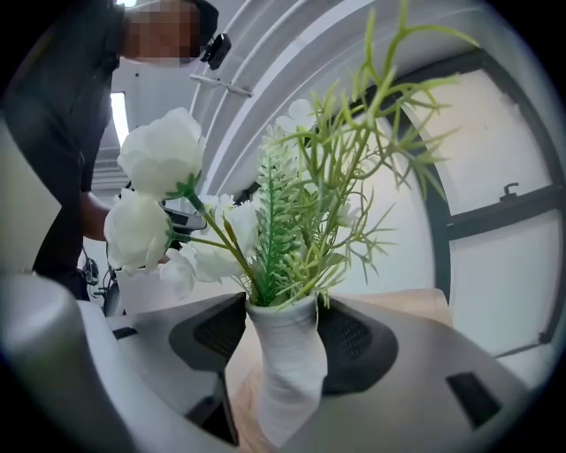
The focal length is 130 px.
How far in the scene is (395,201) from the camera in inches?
22.68

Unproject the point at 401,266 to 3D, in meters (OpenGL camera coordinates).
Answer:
(0.635, -0.200, -0.560)

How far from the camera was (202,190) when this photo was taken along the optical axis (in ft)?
5.813

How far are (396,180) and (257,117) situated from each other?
105.6 centimetres

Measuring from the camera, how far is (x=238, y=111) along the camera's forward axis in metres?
0.760

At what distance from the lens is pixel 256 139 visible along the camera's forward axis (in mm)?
966

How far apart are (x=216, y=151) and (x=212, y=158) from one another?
4.30 inches

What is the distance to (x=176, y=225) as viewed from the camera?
0.729 ft

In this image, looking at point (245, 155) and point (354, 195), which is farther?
point (245, 155)

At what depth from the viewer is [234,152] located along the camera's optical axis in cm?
121.3

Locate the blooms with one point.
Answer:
[159,194]

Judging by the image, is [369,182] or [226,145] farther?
[226,145]

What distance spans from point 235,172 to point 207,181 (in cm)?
60.9

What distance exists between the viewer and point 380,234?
0.648 meters

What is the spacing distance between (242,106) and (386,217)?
1167 millimetres

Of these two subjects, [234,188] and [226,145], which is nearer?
[226,145]

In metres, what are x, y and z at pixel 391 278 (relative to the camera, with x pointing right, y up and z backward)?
(0.604, -0.273, -0.600)

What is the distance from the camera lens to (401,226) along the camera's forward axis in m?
0.561
